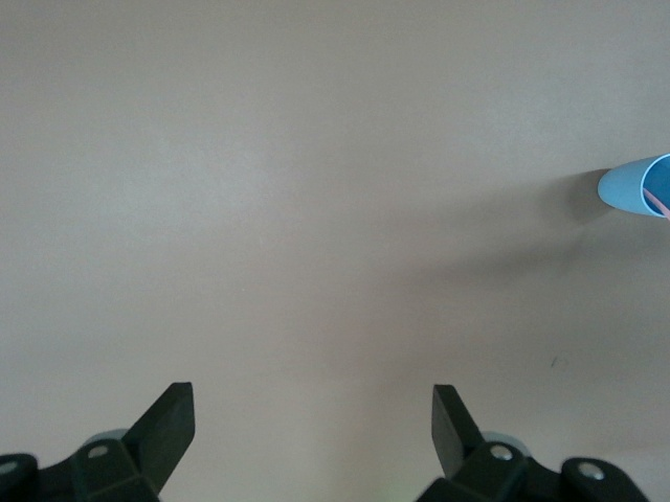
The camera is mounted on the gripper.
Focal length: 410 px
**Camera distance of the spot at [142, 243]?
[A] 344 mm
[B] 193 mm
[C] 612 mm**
C

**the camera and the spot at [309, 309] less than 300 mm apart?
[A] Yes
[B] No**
B

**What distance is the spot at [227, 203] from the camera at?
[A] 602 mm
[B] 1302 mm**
A

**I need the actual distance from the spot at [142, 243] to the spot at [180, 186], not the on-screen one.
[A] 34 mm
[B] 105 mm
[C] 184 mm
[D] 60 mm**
B

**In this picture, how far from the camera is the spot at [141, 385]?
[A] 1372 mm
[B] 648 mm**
B

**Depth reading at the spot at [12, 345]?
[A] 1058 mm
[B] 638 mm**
B

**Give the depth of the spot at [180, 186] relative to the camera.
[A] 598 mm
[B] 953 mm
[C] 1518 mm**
A

